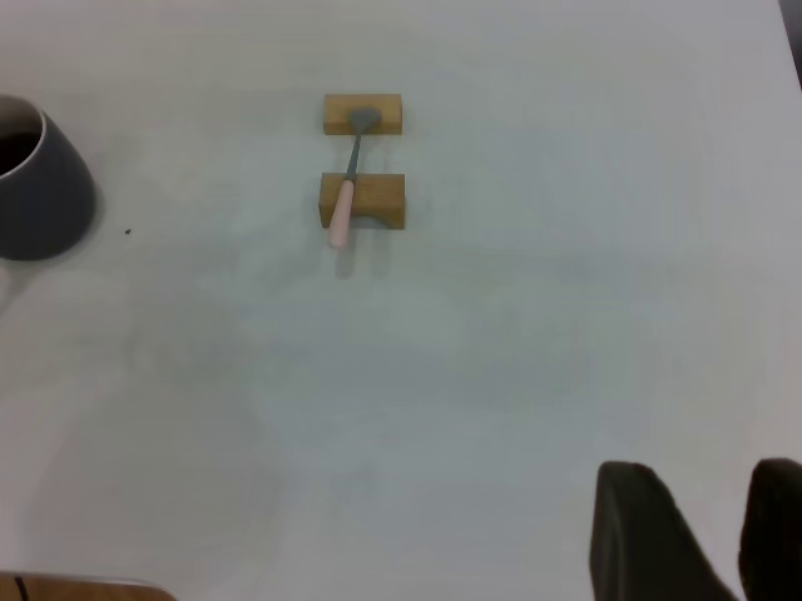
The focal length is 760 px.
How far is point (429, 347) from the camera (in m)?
0.515
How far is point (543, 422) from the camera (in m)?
0.490
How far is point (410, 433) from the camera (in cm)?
48.6
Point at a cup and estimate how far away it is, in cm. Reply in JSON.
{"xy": [38, 188], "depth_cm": 49.6}
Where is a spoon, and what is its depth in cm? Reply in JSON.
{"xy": [348, 188], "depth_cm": 54.2}
